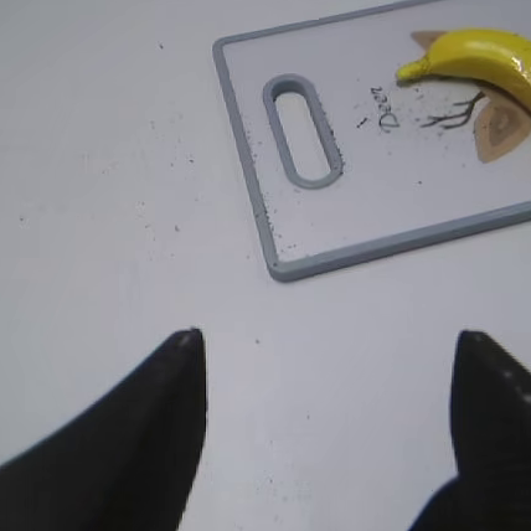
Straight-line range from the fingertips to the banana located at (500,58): 36 centimeters.
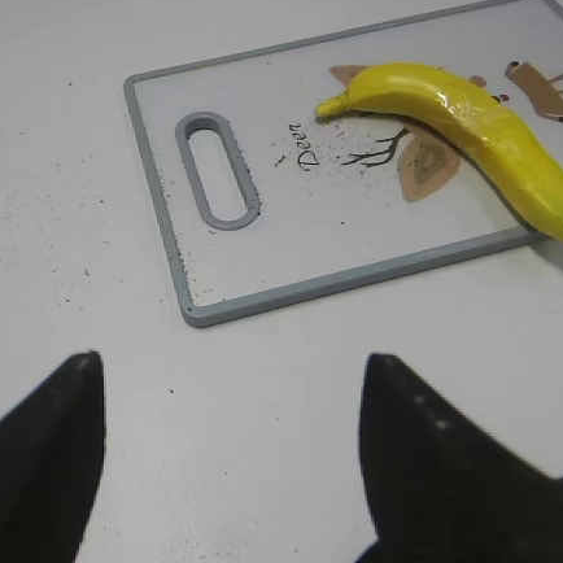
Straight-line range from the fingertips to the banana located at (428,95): 36 centimeters.
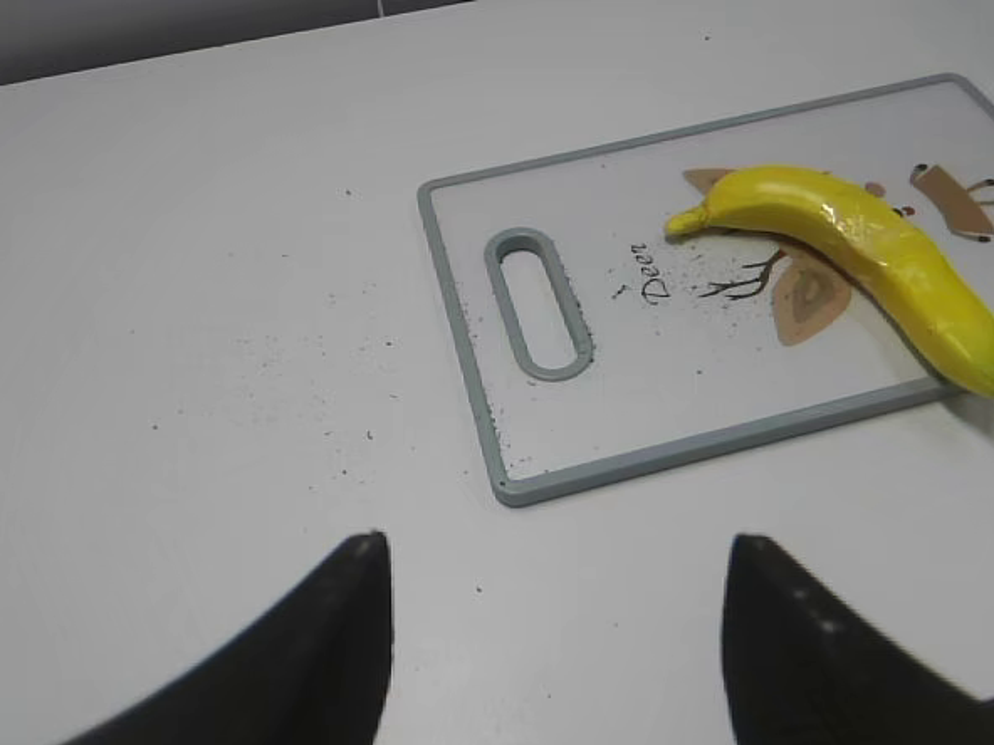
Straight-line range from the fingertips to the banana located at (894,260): 34 centimeters.
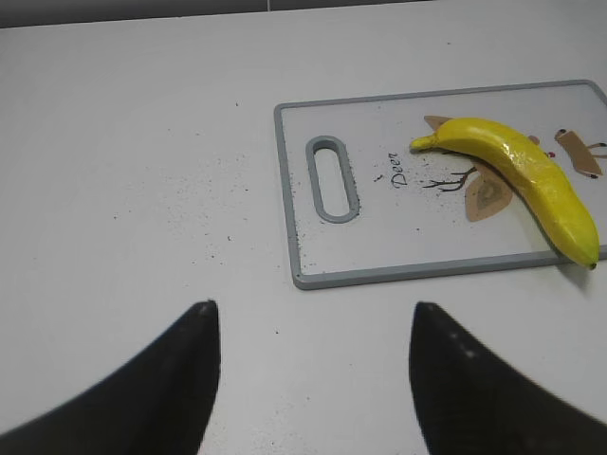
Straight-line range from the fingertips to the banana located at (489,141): 36 centimeters.
